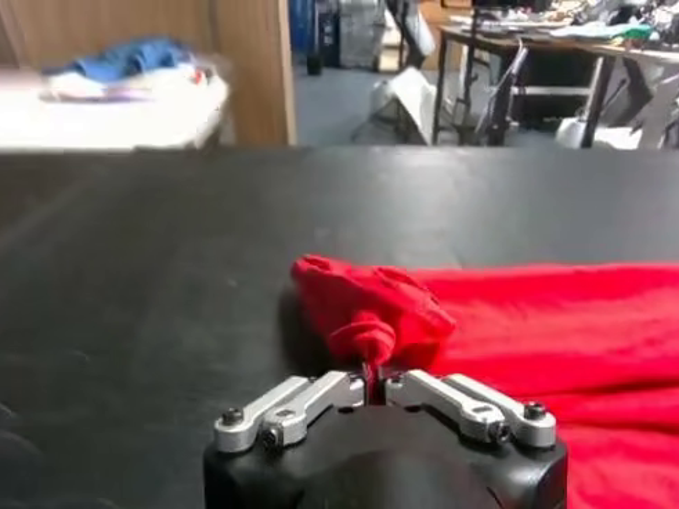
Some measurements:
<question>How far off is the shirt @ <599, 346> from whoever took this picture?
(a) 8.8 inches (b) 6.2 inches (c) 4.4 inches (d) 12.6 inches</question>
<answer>(a) 8.8 inches</answer>
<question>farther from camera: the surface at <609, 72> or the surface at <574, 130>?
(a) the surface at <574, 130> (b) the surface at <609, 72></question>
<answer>(a) the surface at <574, 130></answer>
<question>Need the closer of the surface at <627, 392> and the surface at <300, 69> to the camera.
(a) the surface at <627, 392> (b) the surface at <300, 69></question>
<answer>(a) the surface at <627, 392></answer>
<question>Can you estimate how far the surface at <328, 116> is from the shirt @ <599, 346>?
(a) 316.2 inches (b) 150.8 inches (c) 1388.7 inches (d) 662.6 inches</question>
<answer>(b) 150.8 inches</answer>
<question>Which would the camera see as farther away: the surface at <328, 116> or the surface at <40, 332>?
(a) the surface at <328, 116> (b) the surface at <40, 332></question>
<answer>(a) the surface at <328, 116></answer>
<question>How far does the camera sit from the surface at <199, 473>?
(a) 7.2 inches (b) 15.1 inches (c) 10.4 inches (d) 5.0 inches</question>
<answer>(a) 7.2 inches</answer>
